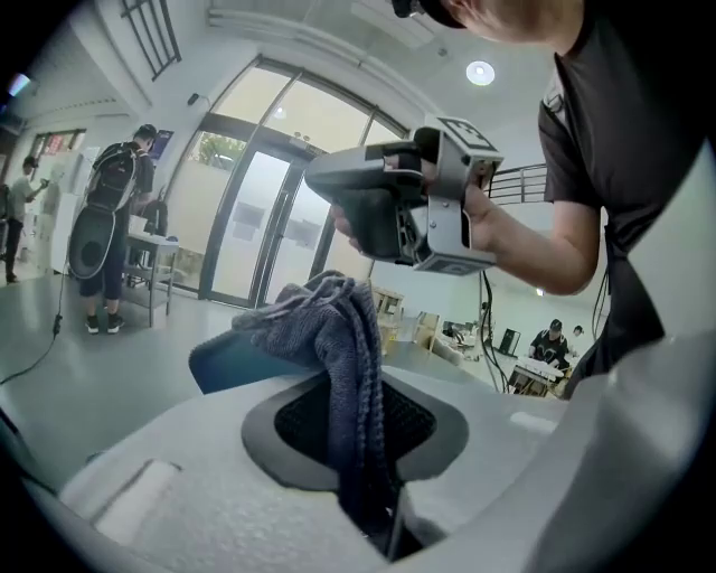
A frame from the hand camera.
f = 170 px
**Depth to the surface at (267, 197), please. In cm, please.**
216.0 centimeters.

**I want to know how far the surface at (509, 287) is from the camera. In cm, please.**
483.5 centimeters.

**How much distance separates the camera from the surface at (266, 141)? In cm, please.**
193.2 centimeters.

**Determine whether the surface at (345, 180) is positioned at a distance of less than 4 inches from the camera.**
No.

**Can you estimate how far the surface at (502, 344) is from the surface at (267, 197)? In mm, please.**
8350 millimeters.

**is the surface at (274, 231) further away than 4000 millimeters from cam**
No.

